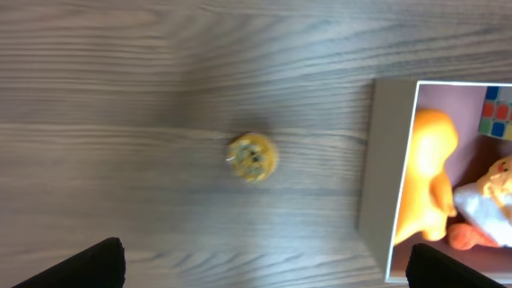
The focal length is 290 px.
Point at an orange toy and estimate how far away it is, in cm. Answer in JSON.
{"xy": [427, 206], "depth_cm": 29.6}
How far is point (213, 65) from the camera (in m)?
0.32
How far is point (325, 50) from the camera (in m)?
0.32
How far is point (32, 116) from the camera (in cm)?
32.7
